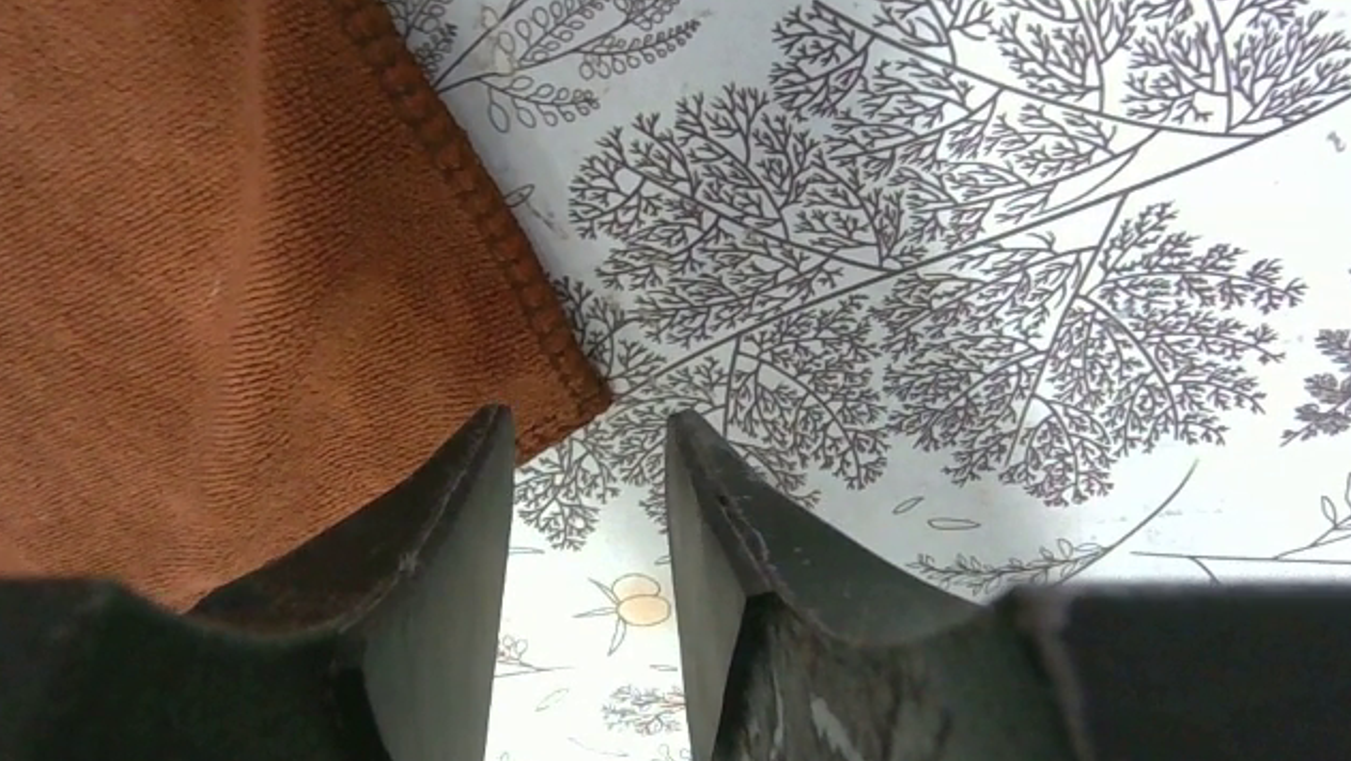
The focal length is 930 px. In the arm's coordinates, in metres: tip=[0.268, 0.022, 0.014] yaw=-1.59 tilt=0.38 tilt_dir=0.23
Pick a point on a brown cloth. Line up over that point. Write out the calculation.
Brown cloth: pixel (114, 289)
Going straight down, the gripper lands at: (594, 379)
Offset right in the image: about -0.084 m
Offset up in the image: about 0.012 m
Image right, in the arm's axes = (cos(yaw), sin(yaw)) = (cos(-1.59), sin(-1.59)) = (-0.019, -1.000)
Image up, in the arm's axes = (-sin(yaw), cos(yaw)) = (1.000, -0.019)
Move = offset right * image right + offset up * image up = -0.084 * (-0.019, -1.000) + 0.012 * (1.000, -0.019) = (0.014, 0.084) m
New position = tip + move = (0.268, 0.022) + (0.014, 0.084) = (0.282, 0.106) m
Distance to move = sqrt(0.014^2 + 0.084^2) = 0.085 m
Lined up to begin with (within 0.02 m)? 0.085 >= 0.02, so no
